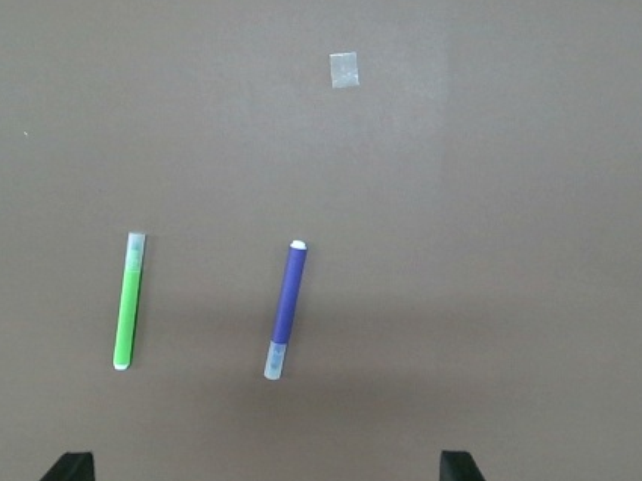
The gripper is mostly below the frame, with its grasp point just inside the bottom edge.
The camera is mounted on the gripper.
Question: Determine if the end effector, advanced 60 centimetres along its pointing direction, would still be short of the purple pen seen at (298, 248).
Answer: No.

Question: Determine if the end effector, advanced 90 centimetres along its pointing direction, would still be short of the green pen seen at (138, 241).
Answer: No.

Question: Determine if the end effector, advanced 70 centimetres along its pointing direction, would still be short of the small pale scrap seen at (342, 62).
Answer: No.

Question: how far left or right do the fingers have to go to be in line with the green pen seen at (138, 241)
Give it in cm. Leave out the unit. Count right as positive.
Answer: -14.7

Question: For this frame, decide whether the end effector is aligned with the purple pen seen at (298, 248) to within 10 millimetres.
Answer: No.

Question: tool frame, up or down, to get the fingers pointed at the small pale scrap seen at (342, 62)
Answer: up

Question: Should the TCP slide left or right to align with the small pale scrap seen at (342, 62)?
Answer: right

